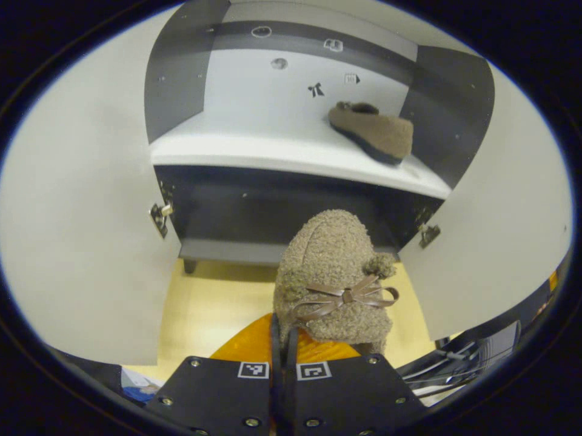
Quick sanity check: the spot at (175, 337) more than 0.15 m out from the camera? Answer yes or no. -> yes
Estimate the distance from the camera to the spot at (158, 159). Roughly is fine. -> ~0.19 m
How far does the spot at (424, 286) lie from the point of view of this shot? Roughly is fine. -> ~0.33 m
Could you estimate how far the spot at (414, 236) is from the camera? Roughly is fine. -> ~0.38 m
